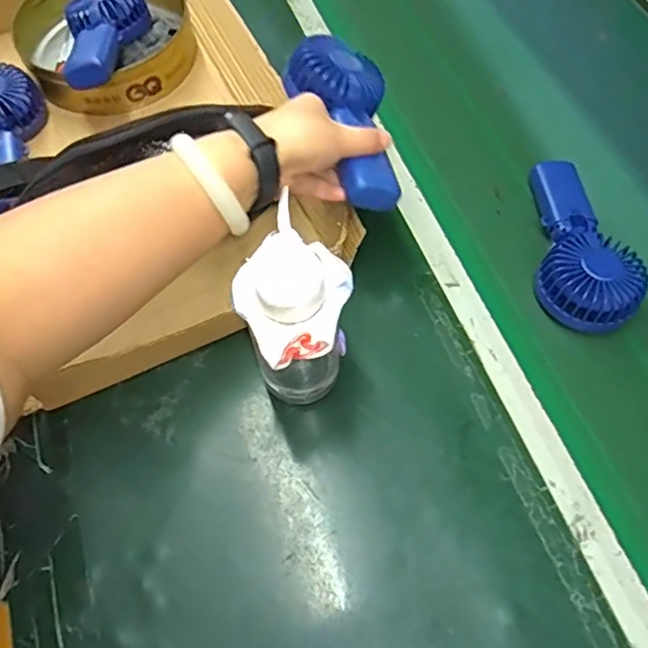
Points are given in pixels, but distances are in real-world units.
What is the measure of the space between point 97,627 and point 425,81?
75.7cm

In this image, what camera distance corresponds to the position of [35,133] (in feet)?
1.969

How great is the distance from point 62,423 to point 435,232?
37.1cm

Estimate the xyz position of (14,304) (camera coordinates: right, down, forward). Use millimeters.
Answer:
(-166, -10, 302)

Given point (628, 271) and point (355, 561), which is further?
point (628, 271)

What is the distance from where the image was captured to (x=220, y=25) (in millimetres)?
688

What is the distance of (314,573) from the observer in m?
0.403

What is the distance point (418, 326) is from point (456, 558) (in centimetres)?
18.8

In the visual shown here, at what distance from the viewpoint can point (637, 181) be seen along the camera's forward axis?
0.744 metres

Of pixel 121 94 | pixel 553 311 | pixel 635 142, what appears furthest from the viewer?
pixel 635 142

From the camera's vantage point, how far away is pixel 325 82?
46.9 centimetres

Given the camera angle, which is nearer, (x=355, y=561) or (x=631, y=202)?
(x=355, y=561)

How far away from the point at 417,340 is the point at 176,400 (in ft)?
0.688

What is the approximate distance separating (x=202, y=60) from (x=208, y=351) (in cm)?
37.7

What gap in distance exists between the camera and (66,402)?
0.461 metres

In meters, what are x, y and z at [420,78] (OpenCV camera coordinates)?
(0.138, -0.353, 0.813)

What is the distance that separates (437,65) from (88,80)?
49.5cm

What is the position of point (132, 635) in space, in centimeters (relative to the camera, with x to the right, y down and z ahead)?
(-13.2, 21.5, 38.7)

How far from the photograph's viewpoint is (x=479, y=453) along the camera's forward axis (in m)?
0.439

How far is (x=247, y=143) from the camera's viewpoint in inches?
14.50

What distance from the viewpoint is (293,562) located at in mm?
407

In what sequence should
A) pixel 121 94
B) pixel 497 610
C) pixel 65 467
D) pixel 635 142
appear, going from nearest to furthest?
1. pixel 497 610
2. pixel 65 467
3. pixel 121 94
4. pixel 635 142

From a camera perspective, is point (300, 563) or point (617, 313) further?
point (617, 313)
